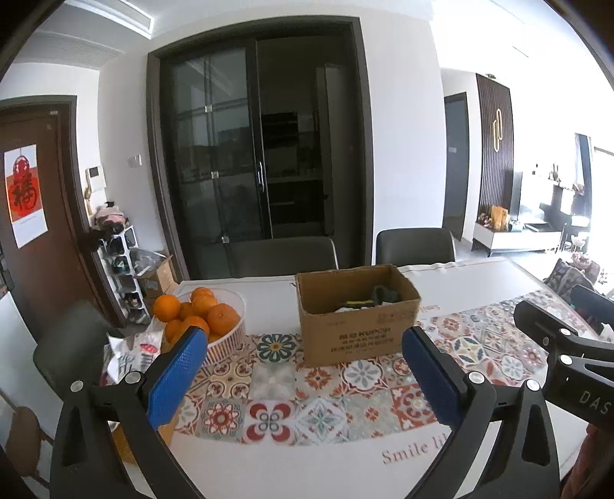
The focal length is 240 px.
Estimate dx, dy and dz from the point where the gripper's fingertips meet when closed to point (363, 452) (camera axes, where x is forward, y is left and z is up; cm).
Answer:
(14.9, -9.6, -27.6)

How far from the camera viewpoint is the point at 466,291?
25.31 inches

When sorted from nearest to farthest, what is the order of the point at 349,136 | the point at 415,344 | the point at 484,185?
the point at 415,344 < the point at 349,136 < the point at 484,185

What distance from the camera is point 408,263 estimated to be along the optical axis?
860 mm

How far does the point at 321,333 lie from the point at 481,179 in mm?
2953

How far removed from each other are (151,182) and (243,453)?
1.78m

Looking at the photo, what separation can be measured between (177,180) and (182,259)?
632 millimetres

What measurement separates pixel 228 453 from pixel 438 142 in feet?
6.28

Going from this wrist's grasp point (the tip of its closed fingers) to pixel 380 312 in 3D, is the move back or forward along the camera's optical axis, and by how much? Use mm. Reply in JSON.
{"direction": "forward", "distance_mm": 278}

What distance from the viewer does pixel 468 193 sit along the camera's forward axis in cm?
247.6

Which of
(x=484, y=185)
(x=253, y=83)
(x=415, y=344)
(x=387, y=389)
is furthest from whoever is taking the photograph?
(x=484, y=185)

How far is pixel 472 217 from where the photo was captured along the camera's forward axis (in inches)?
96.85

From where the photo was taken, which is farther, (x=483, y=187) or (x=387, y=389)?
(x=483, y=187)

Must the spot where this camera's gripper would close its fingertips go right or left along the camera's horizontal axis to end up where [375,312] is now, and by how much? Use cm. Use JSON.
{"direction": "right", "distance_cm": 12.9}

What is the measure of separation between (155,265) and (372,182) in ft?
5.49

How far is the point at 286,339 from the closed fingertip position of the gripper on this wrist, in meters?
0.45

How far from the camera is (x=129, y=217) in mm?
1513

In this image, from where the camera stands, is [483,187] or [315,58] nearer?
[315,58]

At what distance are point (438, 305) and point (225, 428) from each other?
2.049ft

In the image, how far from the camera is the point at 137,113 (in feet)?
3.84

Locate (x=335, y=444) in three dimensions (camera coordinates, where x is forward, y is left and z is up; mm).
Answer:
(301, -52, -304)

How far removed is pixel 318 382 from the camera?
43.0cm

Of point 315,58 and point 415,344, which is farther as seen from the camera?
point 315,58

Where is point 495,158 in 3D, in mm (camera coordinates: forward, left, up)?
(1994, -2371, 1268)

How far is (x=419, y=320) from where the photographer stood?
1.836 ft

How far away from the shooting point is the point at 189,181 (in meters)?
1.54

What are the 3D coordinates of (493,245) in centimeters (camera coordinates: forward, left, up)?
(207.0, -217.4, 18.3)
